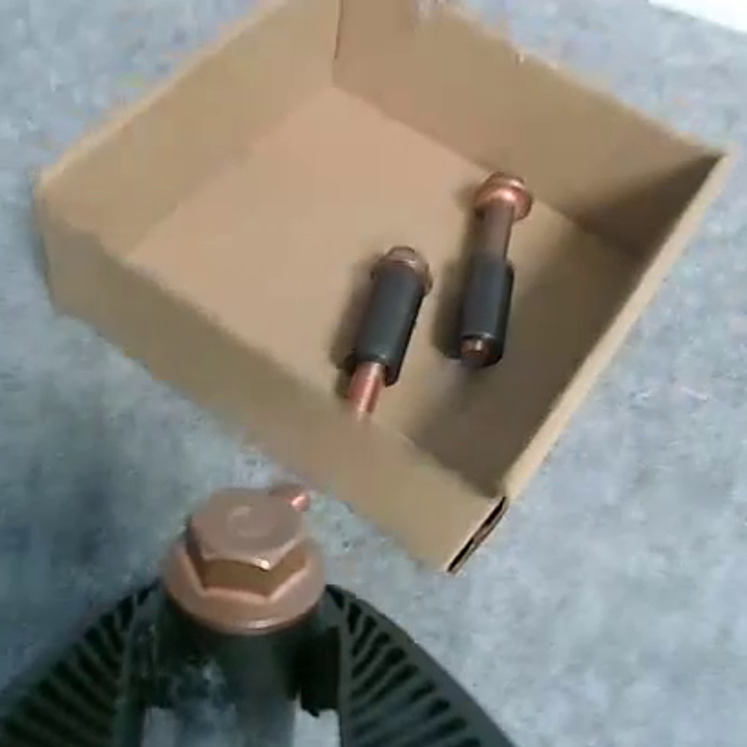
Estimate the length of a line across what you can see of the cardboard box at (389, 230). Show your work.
Physical size: about 14.9 cm
Opposite edges: (173, 81), (596, 374)
Size in the image = sqrt((596 - 173)^2 + (374 - 81)^2) = 515 px
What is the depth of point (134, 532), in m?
0.228
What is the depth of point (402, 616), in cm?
22.4
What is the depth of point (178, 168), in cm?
27.1
